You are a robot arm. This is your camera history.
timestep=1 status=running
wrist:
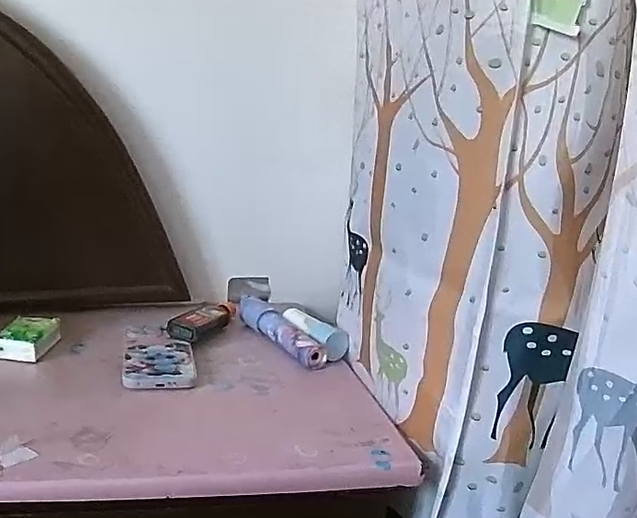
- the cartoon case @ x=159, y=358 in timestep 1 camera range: 69.5 cm
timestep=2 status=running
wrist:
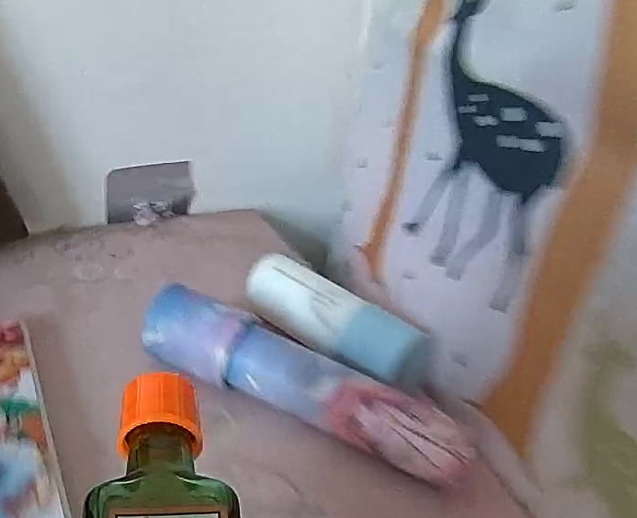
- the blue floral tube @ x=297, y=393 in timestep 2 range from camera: 27.5 cm
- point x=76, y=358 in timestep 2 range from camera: 29.3 cm
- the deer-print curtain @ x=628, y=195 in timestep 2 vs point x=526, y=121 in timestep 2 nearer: the deer-print curtain @ x=628, y=195 in timestep 2
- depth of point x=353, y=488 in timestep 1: 56.0 cm
